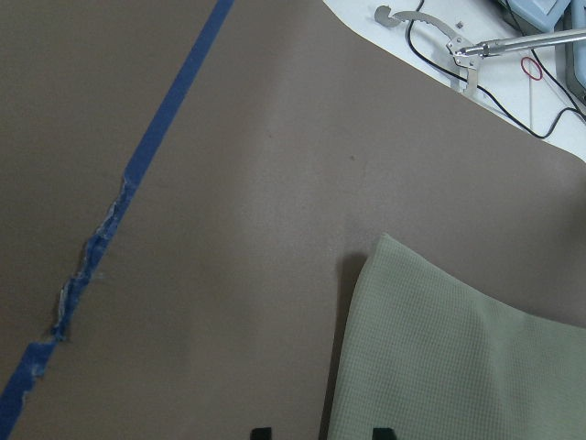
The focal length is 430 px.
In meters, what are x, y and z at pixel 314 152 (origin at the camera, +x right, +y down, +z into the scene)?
(0.014, -0.046, 0.282)

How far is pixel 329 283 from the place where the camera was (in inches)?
9.92

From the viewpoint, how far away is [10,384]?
176mm

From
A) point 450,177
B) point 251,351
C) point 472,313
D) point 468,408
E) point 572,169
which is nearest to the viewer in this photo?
point 251,351

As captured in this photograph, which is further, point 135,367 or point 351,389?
point 351,389

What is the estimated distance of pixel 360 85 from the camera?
1.054 ft

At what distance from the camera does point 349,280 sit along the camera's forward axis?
0.258 meters

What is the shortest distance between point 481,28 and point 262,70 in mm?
474

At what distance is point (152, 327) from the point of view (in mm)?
205

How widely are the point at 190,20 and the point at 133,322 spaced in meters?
0.196

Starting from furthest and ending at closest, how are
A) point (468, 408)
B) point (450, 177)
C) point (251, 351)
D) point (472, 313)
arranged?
1. point (450, 177)
2. point (472, 313)
3. point (468, 408)
4. point (251, 351)

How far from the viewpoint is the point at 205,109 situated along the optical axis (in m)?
0.261

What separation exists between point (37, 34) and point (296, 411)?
9.75 inches

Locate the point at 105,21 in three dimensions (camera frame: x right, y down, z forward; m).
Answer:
(-0.113, -0.121, 0.255)

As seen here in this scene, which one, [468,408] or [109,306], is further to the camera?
[468,408]

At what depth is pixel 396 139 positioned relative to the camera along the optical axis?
12.44 inches

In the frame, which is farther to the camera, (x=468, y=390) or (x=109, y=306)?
(x=468, y=390)

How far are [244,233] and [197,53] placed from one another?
12.3cm

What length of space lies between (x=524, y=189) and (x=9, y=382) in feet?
1.216

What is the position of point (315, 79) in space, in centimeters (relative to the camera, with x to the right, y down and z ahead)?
(1.6, -10.3, 30.5)

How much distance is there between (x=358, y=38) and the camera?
33.9cm

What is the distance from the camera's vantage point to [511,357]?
0.285 meters

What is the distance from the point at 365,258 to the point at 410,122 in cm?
12.5
